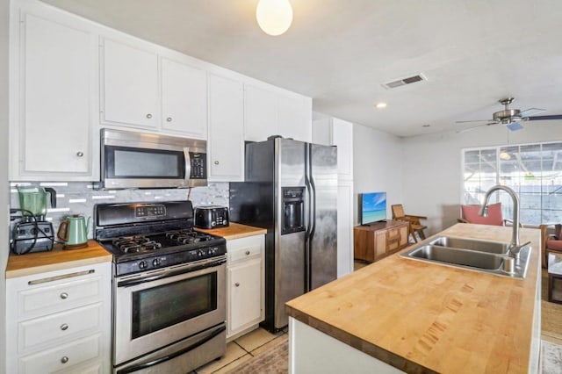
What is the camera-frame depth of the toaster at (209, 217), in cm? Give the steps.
Edges: (194, 217), (229, 217)
Actual size across the line of sight: about 32.8 cm
Size in the image = 229 - 194 = 35 px
Focal length: about 270 px
Distance = focal length * actual size / size in the image = 270 * 32.8 / 35 = 253.0 cm
